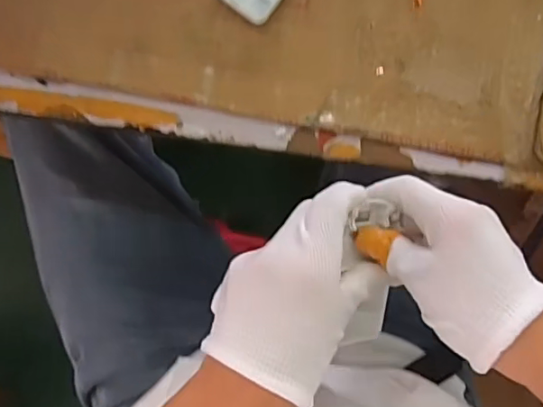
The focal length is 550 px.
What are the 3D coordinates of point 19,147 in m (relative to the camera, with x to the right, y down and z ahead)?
(-0.255, -0.059, 0.559)

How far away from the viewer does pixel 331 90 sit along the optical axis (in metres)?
0.39

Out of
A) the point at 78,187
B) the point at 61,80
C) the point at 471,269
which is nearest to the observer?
the point at 471,269

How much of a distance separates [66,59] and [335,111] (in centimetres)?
19.0

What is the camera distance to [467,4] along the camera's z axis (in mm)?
384

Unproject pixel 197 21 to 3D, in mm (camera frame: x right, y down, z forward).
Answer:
(-52, -130, 381)

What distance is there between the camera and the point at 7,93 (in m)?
0.38

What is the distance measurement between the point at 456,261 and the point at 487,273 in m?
0.02

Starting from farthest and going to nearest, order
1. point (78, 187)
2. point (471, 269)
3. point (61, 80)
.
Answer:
point (78, 187)
point (61, 80)
point (471, 269)

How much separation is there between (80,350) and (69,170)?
0.17 m

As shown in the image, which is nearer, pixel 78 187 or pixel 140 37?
pixel 140 37

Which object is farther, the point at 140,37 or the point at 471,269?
the point at 140,37

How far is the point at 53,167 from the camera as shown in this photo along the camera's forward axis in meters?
0.54

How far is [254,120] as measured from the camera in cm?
38.6

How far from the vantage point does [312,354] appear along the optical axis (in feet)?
0.96

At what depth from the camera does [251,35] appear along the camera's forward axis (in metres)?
0.38

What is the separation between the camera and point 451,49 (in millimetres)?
386

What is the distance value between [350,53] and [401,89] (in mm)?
45

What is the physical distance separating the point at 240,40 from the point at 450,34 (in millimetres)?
152

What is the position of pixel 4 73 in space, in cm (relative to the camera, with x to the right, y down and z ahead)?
(-18.3, -9.1, 37.6)

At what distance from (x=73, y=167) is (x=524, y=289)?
0.42 metres

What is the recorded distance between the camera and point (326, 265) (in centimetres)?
28.7
